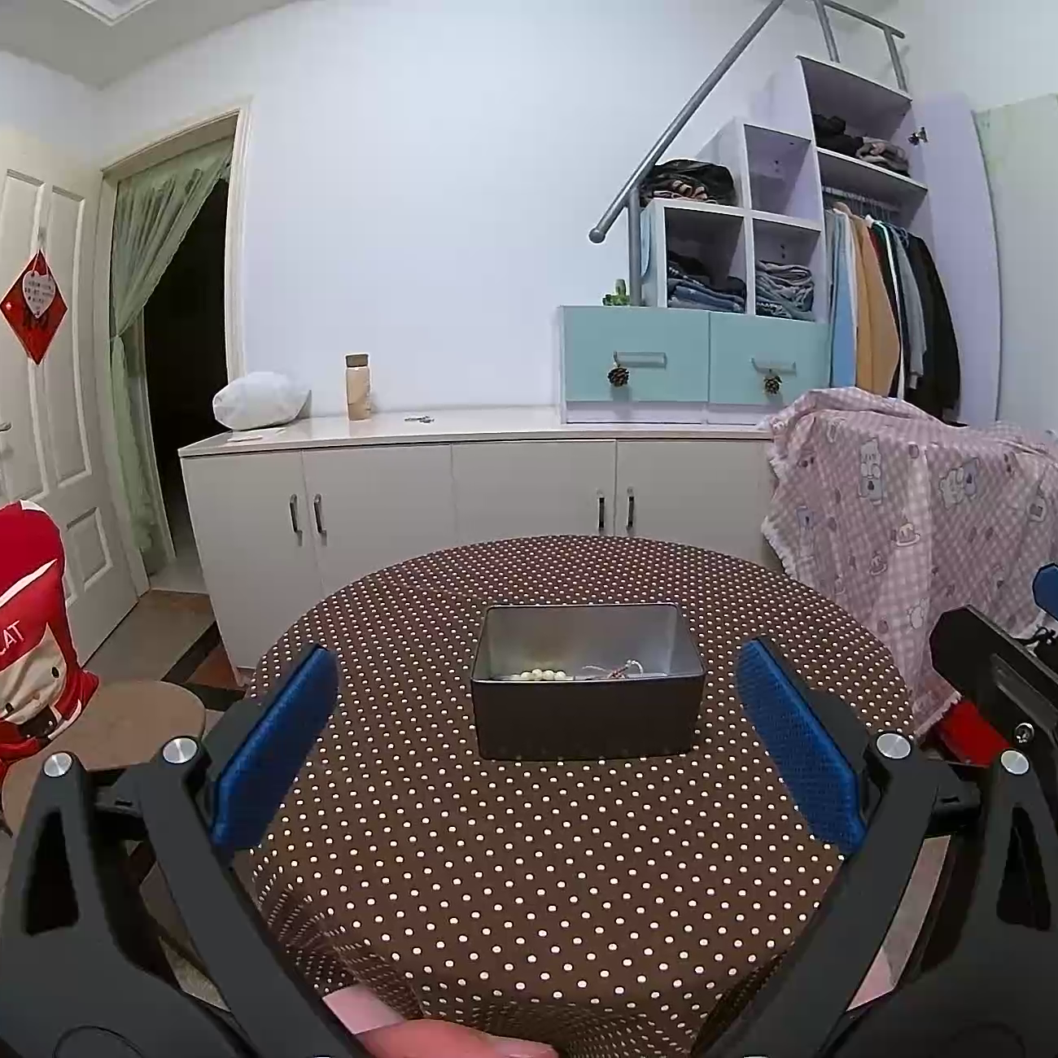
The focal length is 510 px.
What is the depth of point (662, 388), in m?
1.193
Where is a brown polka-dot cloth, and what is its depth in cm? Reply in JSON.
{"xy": [535, 878], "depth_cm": 20.7}
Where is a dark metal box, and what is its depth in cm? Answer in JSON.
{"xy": [588, 717], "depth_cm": 27.9}
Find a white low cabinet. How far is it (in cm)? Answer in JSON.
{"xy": [469, 487], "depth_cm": 114.5}
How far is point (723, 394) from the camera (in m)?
1.197
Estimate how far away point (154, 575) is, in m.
1.916
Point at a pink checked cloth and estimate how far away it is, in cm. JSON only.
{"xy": [917, 504], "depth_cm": 70.5}
